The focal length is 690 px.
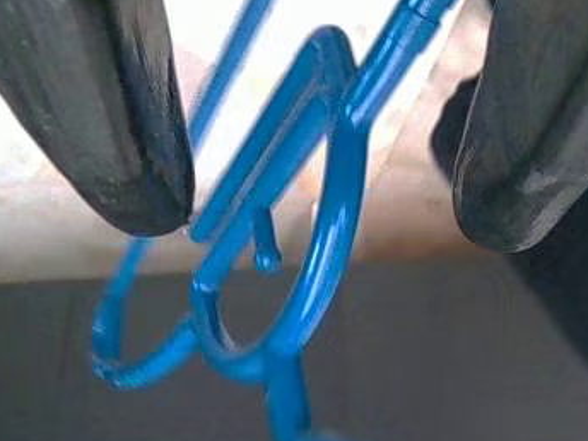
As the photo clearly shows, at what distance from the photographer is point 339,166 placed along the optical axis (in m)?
0.11

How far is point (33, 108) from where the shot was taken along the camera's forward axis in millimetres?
68

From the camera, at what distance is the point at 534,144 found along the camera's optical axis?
0.07 metres

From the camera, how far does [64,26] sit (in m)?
0.06

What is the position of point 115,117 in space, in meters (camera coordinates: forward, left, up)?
(0.068, 0.017, 0.010)

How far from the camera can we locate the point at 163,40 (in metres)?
0.08

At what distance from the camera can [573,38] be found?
6.4 cm

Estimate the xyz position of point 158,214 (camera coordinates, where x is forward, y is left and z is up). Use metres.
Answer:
(0.090, 0.018, 0.001)

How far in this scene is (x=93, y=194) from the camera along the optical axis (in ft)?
0.28

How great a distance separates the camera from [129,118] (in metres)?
0.07

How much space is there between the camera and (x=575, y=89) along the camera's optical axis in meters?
0.07
